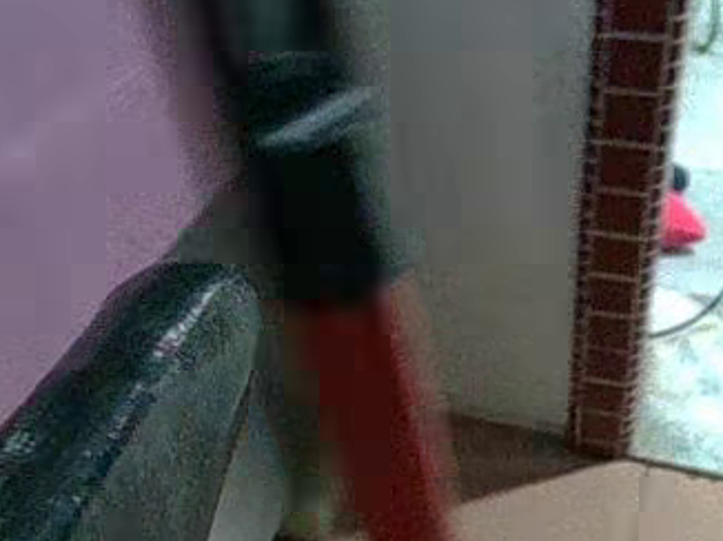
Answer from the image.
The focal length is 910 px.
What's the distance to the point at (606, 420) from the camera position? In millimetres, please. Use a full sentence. Along the camera's viewing axis, the point at (606, 420) is 1020 millimetres out.
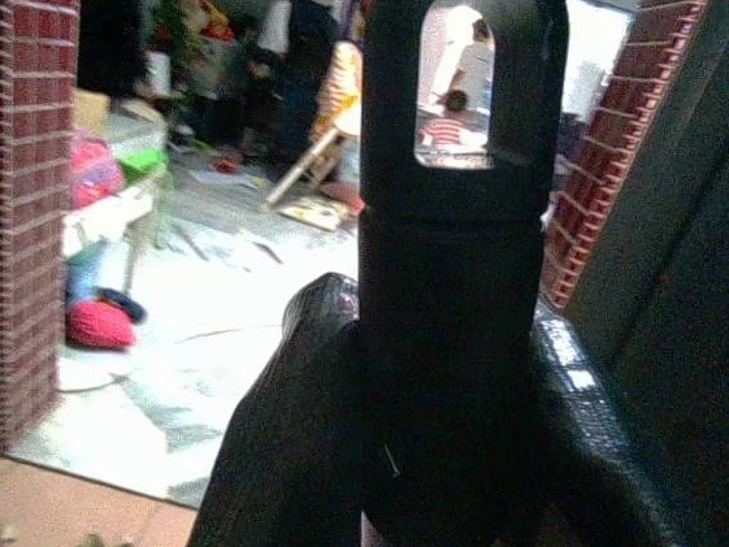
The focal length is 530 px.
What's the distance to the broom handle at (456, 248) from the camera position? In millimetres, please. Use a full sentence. Along the camera's viewing axis, the broom handle at (456, 248) is 58 millimetres out.
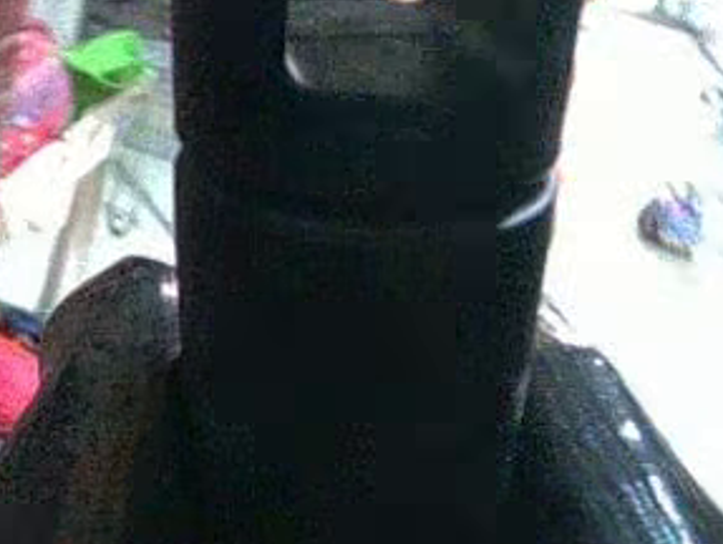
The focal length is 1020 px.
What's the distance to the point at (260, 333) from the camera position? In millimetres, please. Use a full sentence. Along the camera's viewing axis, the point at (260, 333) is 61 millimetres out.
